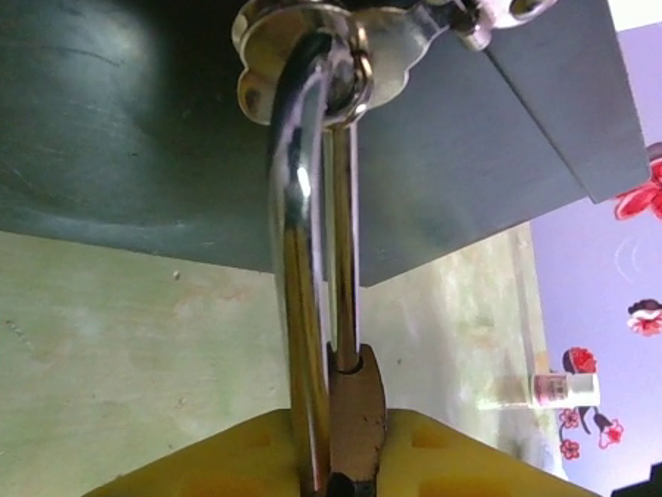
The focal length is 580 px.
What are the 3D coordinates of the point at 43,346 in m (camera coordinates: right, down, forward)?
(-0.065, 0.022, 0.131)

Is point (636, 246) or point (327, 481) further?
point (636, 246)

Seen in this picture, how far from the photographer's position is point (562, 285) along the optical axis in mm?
637

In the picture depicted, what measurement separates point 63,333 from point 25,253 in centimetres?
2.0

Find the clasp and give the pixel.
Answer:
(303,44)

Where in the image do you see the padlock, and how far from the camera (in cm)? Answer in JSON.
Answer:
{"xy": [308, 316], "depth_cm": 6.4}

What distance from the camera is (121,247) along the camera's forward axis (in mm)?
148

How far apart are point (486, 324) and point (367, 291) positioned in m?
0.179

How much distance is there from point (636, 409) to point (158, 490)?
631 mm

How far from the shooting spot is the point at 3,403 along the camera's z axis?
12.1 centimetres

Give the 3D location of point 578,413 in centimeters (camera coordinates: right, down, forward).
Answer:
(26.2, 17.5, 61.4)

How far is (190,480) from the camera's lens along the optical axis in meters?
0.071

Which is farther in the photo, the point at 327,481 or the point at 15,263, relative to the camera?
the point at 15,263

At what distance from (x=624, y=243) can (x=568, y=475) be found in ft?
0.830

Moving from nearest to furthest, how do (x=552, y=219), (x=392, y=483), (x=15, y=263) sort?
(x=392, y=483), (x=15, y=263), (x=552, y=219)

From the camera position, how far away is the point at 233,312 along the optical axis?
0.187 metres

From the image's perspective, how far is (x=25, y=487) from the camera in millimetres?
123

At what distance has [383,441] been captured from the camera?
80 millimetres

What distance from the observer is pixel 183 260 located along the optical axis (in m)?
0.169
